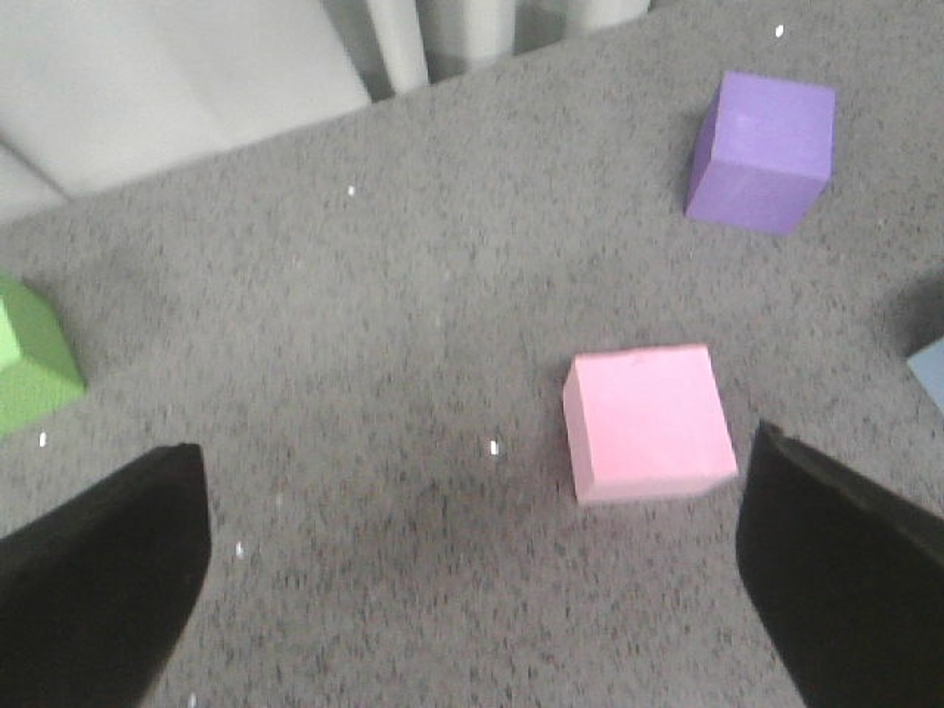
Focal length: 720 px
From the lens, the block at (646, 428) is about 319 mm away.
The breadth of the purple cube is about 69 mm.
